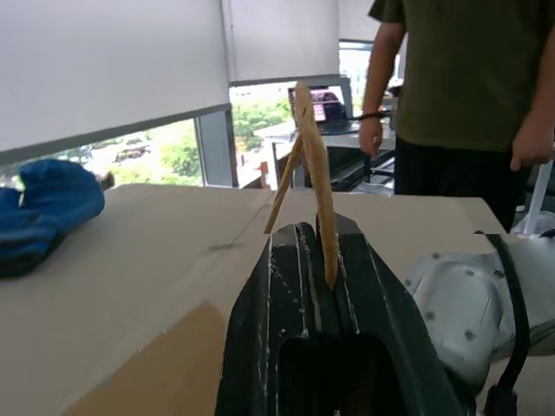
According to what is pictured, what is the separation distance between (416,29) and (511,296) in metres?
0.876

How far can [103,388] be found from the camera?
0.917 ft

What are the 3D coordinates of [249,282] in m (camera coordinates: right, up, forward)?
(-0.006, -0.015, 0.069)

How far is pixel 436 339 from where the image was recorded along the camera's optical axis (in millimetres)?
164

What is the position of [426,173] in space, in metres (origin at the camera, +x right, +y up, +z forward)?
(0.405, 0.097, 0.934)

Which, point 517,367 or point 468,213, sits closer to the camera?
point 517,367

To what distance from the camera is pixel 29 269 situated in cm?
45.1

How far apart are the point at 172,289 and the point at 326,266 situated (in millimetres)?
378

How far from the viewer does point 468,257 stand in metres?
0.201

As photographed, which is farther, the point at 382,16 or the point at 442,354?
the point at 382,16

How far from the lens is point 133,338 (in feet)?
1.095

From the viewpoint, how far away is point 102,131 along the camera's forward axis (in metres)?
0.982

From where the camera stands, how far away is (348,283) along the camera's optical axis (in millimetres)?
62

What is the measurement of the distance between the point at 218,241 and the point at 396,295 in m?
0.465

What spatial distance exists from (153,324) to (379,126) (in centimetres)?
79.6

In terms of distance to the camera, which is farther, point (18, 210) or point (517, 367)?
point (18, 210)

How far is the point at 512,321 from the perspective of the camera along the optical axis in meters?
0.174
